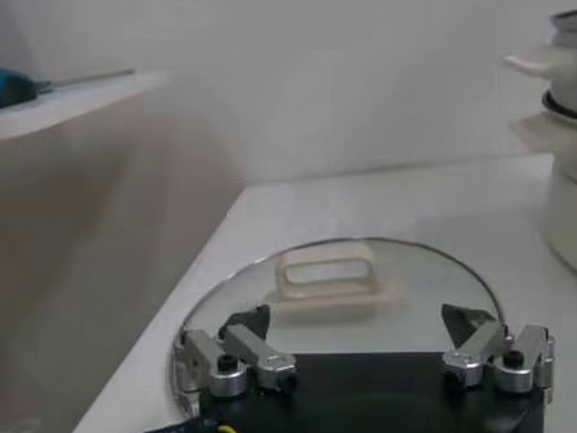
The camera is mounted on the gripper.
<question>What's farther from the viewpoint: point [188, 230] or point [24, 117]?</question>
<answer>It's point [188, 230].</answer>
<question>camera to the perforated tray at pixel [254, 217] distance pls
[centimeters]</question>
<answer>I don't see any perforated tray in this image.</answer>
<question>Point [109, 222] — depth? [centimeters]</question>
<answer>83.0 centimetres, roughly.</answer>
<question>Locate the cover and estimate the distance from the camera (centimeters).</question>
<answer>[337, 288], 36.1 centimetres</answer>
